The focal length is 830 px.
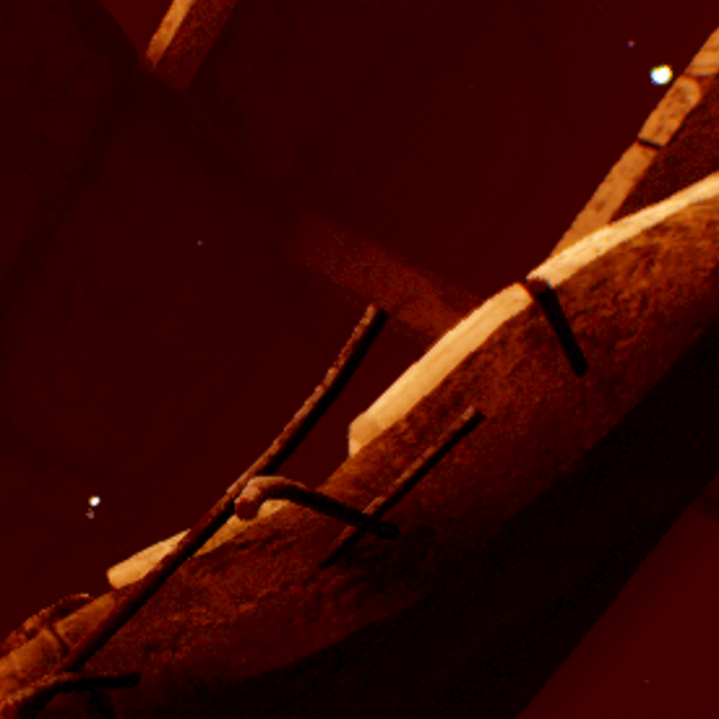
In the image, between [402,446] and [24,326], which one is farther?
[24,326]

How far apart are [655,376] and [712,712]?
446 inches

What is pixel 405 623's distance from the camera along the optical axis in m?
2.05

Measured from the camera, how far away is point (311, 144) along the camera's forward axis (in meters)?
6.25

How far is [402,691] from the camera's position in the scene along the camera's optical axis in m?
2.68

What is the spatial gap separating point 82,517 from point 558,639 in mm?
4266

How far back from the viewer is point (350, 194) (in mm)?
7296

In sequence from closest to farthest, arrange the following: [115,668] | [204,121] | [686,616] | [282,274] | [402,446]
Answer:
[115,668], [402,446], [204,121], [282,274], [686,616]

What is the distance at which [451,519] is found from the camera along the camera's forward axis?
6.48ft

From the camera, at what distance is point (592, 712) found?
11943 millimetres

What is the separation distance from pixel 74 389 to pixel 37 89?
2130 millimetres

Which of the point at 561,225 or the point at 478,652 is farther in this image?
the point at 561,225

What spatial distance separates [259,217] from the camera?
6610 mm

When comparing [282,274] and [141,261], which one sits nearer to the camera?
[141,261]

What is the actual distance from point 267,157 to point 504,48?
9.76ft

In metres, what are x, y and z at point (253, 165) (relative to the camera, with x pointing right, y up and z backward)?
(-0.74, 1.22, -5.82)

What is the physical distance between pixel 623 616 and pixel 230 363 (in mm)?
5426

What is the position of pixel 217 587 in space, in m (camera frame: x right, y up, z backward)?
(-0.32, -0.51, -1.81)

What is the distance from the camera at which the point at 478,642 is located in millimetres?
2837

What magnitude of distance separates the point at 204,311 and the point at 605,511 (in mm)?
4316

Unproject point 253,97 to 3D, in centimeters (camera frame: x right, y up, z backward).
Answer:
(-70, 153, -547)

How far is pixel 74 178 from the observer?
5195mm

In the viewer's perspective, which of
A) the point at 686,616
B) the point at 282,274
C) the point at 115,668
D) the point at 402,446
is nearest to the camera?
the point at 115,668
